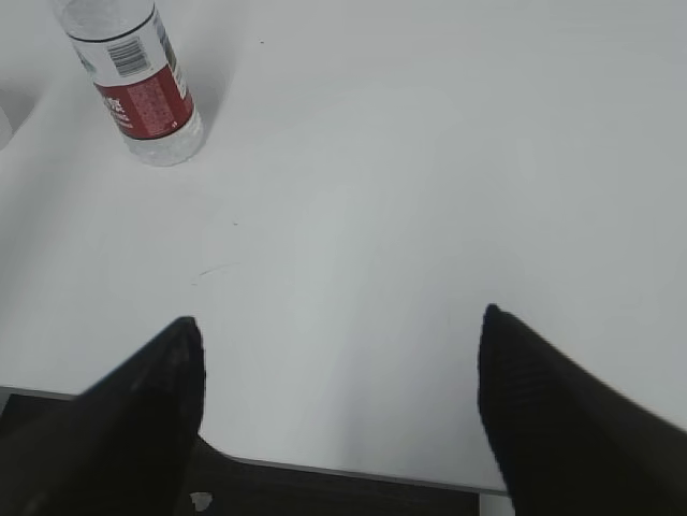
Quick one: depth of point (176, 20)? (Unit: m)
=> The depth is 0.559 m.
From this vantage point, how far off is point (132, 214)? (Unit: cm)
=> Point (132, 214) sits about 42.0 cm away.
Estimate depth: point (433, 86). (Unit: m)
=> Point (433, 86) sits about 0.484 m away.
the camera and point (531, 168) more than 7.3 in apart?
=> yes
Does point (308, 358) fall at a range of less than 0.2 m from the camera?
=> no
